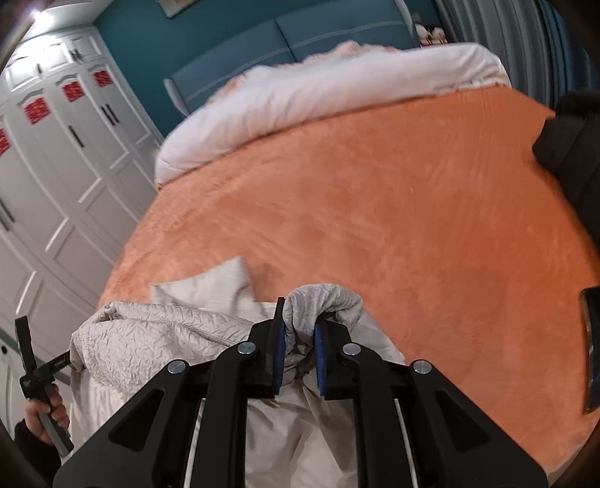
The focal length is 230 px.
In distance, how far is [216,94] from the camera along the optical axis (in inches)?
51.28

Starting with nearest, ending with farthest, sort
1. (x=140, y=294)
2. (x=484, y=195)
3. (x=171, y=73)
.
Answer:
1. (x=484, y=195)
2. (x=140, y=294)
3. (x=171, y=73)

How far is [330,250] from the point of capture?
1.085ft

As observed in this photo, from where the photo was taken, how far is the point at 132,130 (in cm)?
142.4

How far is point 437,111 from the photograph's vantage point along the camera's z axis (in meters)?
0.510

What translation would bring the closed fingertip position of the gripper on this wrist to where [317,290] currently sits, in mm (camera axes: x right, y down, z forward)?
(7, -13, -15)

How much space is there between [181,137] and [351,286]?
0.998m

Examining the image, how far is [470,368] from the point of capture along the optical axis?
0.514 feet

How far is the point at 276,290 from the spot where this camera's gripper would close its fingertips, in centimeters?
19.7

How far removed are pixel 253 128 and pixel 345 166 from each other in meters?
0.517

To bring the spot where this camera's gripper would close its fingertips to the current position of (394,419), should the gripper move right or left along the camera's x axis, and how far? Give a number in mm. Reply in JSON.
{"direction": "right", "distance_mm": 24}

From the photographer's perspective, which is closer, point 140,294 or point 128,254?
point 140,294

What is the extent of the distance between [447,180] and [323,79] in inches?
23.37

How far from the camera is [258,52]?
3.948ft

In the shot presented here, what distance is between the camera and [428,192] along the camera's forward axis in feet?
1.086

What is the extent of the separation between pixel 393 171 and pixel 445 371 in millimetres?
351

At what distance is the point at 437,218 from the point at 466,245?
63 millimetres

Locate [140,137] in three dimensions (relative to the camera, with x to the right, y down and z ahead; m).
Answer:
(-1.453, -0.961, 1.533)

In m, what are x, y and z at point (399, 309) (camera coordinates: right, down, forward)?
(0.110, 0.073, 0.234)

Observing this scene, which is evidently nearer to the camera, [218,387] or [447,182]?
[218,387]

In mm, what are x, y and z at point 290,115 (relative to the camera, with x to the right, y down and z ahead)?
(-41, -467, 743)

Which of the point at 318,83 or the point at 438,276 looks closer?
the point at 438,276

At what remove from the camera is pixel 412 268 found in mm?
260

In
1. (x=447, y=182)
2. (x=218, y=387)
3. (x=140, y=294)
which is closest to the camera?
(x=218, y=387)

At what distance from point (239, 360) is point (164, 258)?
0.565 metres

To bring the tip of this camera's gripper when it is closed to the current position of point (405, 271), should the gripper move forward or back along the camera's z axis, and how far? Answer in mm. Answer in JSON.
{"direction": "forward", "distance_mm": 133}

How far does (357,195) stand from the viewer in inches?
15.36
